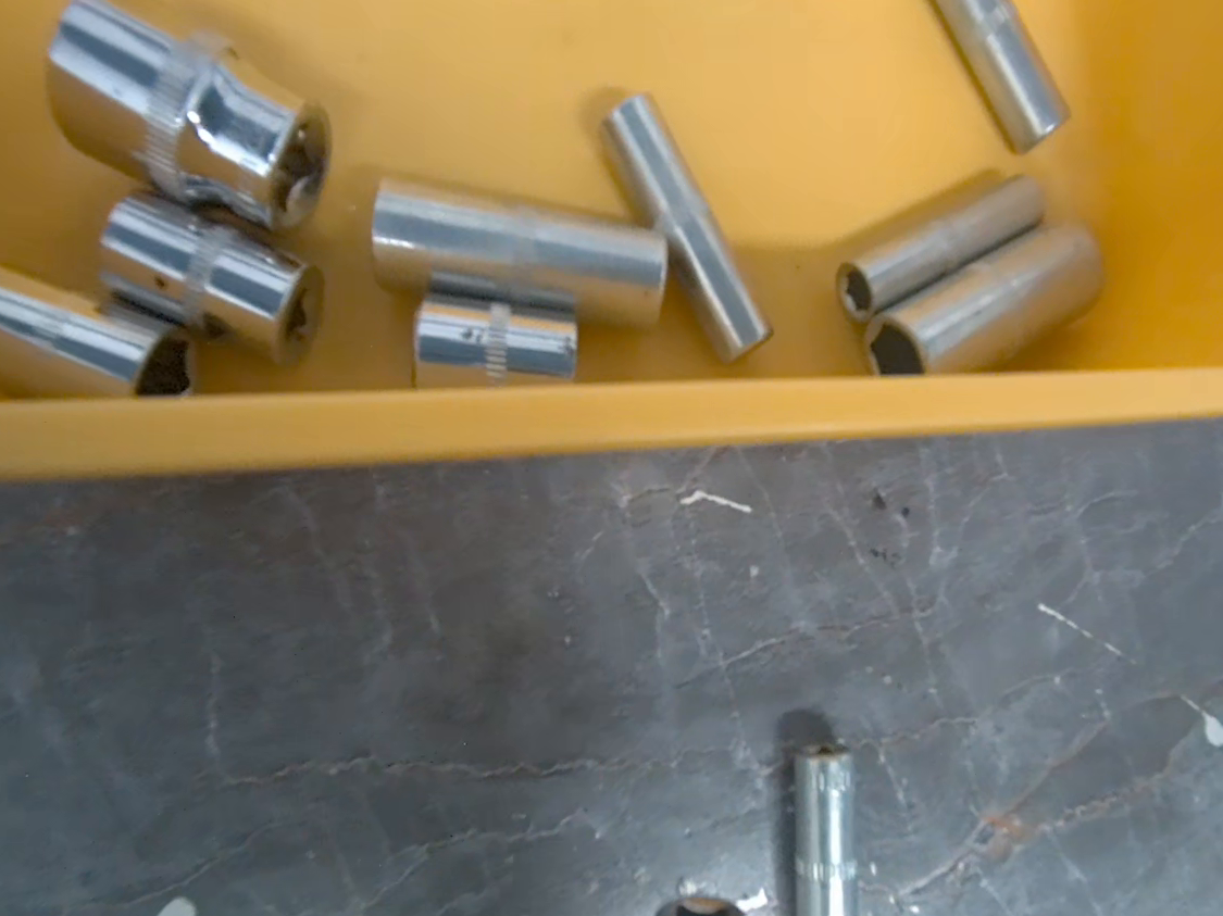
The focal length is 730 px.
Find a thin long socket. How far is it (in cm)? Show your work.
Location: (989, 217)
Opposite edges: (841, 299), (1040, 187)
Span in pixels = sqrt((1040 - 841)^2 + (299 - 187)^2) = 228 px
Physical span ≈ 4.8 cm
Distance from the camera = focal length * physical span / span in pixels = 730 * 4.8 / 228 = 15.4 cm
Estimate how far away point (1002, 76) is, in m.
0.15
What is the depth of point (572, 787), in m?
0.14
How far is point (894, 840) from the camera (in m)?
0.15
